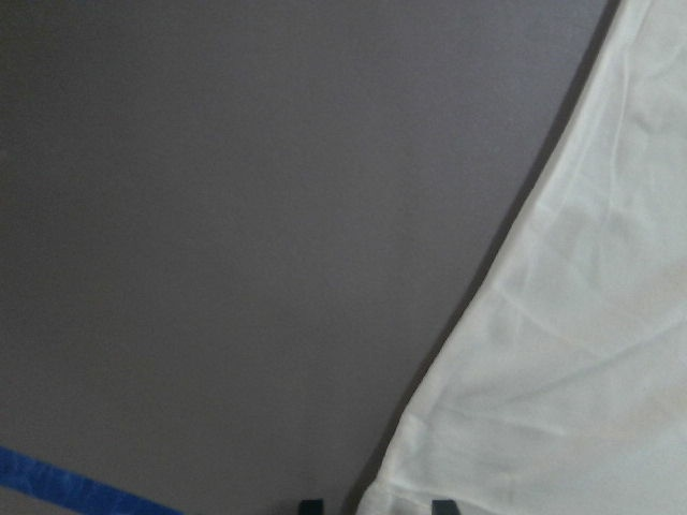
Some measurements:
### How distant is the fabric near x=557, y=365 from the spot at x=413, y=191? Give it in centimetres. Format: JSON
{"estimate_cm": 7.8}

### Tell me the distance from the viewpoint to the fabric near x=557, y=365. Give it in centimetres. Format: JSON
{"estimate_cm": 17.2}

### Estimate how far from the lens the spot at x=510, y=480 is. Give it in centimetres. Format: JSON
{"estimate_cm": 17.0}

